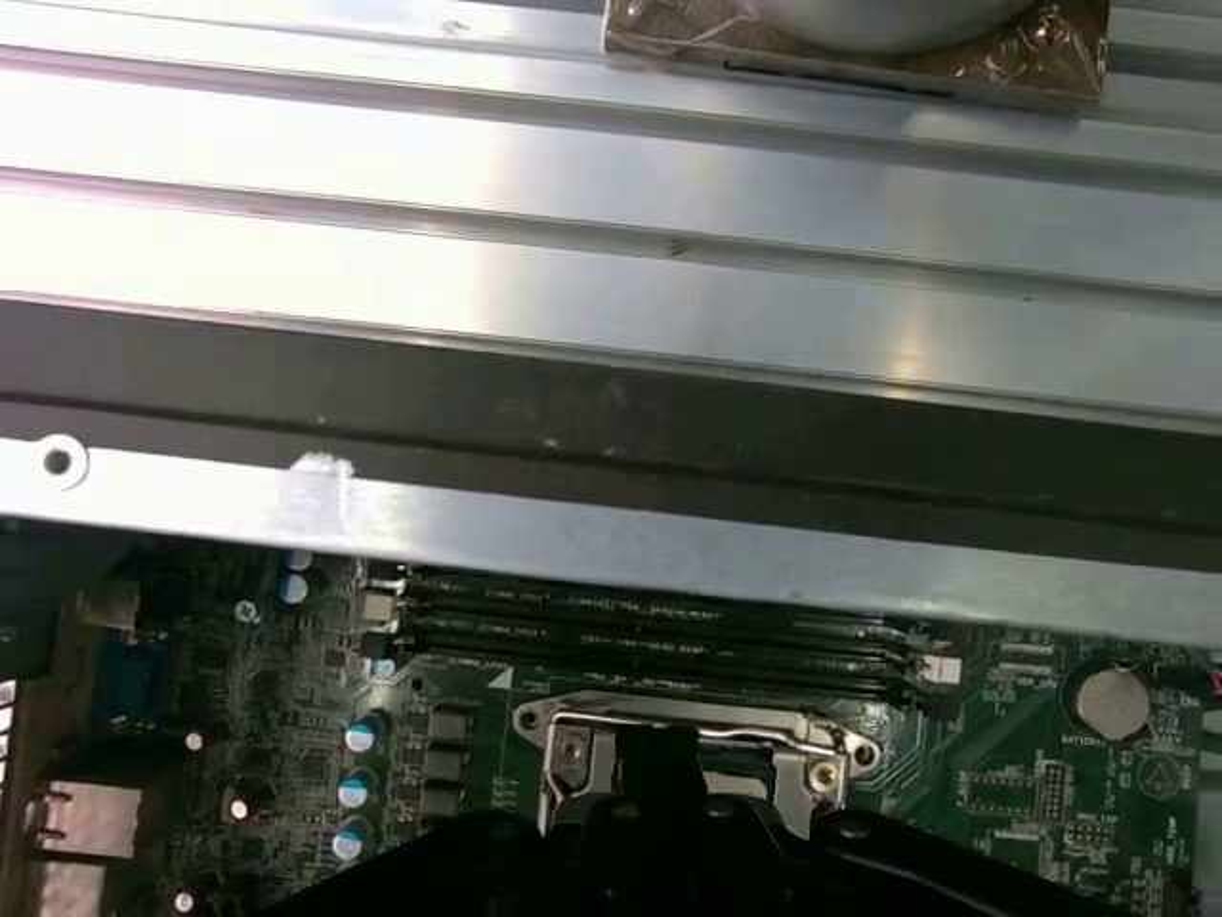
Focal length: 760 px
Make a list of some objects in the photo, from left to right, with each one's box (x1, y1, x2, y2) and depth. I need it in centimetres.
- green motherboard: [141, 544, 1203, 917], 20.2 cm
- brown box: [603, 0, 1109, 111], 23.9 cm

